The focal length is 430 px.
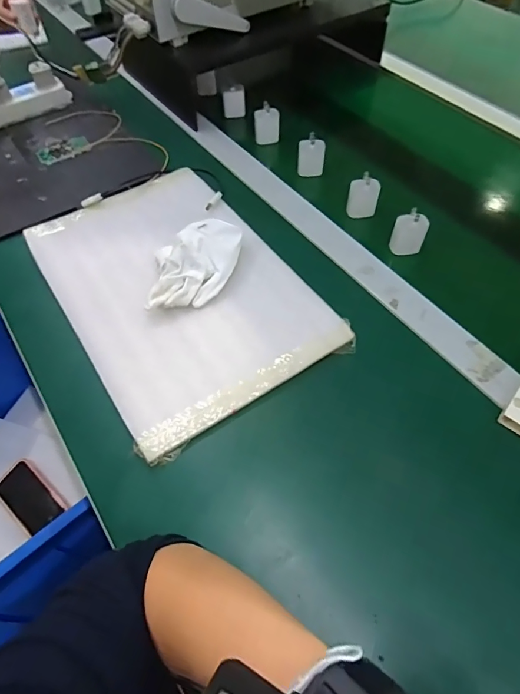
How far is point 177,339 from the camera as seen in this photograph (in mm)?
510

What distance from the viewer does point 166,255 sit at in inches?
21.14

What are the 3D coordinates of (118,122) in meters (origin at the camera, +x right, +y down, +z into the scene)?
(-0.249, -0.395, 0.762)

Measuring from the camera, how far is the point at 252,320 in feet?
1.700

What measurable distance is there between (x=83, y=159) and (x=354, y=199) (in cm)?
45.3

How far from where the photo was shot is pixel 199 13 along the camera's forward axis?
0.692m

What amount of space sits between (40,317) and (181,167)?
33.3 centimetres

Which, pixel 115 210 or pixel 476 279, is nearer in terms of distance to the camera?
pixel 115 210

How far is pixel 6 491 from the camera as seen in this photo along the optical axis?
79.6cm

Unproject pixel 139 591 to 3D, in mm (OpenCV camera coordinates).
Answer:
(-80, 162, 283)

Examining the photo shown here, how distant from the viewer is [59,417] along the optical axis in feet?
1.503

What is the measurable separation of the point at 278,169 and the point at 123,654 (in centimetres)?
77.4

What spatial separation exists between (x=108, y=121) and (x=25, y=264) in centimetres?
35.1

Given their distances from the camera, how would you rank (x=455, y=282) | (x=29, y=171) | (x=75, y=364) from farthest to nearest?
(x=455, y=282)
(x=29, y=171)
(x=75, y=364)

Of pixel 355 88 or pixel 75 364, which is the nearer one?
pixel 75 364

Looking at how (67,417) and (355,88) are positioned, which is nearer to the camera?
(67,417)

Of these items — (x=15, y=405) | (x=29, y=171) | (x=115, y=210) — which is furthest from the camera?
(x=15, y=405)

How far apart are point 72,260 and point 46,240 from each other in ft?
0.205

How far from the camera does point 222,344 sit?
505 mm

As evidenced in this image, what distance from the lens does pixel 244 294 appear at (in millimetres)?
534

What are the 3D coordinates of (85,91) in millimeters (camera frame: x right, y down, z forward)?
(-336, -491, 833)

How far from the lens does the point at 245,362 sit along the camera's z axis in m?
0.490

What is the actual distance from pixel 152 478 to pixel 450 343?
36.3 centimetres
